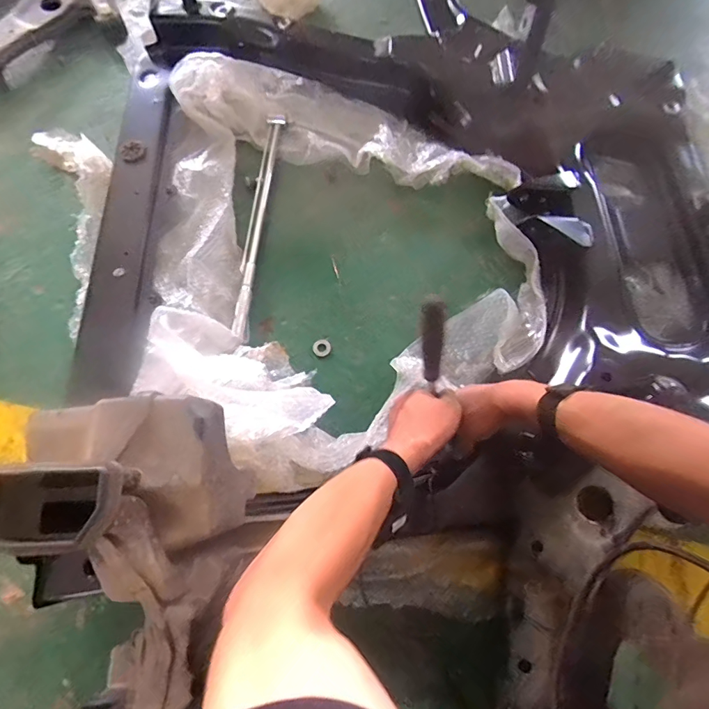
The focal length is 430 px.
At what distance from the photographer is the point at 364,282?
0.72 metres

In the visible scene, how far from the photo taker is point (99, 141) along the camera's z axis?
0.84m

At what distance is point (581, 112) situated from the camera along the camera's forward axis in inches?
35.27

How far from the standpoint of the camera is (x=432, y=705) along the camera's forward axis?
500 mm

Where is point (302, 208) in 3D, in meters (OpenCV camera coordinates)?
(-0.092, -0.259, 0.756)

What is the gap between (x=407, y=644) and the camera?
0.53 meters

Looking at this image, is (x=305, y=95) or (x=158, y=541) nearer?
(x=158, y=541)

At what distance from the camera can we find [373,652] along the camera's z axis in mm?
515

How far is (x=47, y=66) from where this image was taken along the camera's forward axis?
0.91m

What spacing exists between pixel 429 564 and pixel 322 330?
377 mm

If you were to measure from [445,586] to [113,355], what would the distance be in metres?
0.57

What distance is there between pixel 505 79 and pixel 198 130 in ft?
1.86

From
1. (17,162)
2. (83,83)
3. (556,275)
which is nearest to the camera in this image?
(556,275)

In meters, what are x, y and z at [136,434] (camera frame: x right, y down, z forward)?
(-0.183, 0.067, 0.356)

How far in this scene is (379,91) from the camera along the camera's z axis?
0.85 meters

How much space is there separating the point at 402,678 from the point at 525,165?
35.11 inches

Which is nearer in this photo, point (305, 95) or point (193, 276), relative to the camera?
point (193, 276)

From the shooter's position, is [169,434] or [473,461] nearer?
[169,434]

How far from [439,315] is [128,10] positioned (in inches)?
42.74

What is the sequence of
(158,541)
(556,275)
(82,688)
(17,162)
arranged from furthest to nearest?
(17,162), (556,275), (82,688), (158,541)

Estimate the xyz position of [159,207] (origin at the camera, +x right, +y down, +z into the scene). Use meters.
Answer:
(-0.334, -0.251, 0.730)

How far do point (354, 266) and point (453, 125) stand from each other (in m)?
0.38

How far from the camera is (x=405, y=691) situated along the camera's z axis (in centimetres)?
50.3
